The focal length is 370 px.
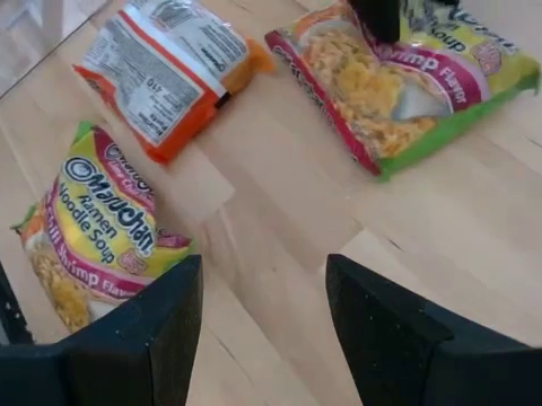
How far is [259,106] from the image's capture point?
0.924ft

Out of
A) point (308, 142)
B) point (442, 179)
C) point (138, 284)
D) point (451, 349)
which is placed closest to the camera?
point (451, 349)

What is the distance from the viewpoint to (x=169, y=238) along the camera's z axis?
225 mm

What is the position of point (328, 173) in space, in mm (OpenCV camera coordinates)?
(38, -20, 255)

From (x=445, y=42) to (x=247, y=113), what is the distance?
0.444ft

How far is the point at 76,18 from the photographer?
35.9 cm

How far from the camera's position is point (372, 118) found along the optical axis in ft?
0.733

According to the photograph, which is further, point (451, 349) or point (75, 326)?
point (75, 326)

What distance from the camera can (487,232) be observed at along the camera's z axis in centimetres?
22.4

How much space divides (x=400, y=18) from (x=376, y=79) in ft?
0.138

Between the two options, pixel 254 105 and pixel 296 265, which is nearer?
pixel 296 265

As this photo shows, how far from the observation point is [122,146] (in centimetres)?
29.9

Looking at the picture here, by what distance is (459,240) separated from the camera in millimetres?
226

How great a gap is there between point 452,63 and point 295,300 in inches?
6.54

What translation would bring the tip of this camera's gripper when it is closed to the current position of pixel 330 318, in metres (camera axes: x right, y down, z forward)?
(0.037, 0.053, 0.121)

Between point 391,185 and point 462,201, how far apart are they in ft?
0.135

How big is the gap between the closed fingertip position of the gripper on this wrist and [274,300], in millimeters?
138

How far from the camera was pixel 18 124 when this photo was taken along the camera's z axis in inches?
13.22

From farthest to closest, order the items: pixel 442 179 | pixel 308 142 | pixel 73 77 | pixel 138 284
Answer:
pixel 73 77, pixel 308 142, pixel 442 179, pixel 138 284

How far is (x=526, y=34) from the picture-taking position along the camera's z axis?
0.831ft

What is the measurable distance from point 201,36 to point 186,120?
60 mm

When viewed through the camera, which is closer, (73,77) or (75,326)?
(75,326)

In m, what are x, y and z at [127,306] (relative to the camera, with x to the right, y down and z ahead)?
(-0.028, 0.020, 0.069)

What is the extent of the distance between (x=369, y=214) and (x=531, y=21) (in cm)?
16.5

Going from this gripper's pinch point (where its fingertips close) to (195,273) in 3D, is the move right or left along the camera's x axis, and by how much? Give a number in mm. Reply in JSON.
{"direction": "left", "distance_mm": 18}

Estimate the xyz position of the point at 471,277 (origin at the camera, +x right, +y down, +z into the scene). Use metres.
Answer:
(0.113, 0.043, 0.219)

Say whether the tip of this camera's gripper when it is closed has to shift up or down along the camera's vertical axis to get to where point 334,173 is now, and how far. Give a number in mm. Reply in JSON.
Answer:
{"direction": "up", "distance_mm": 40}
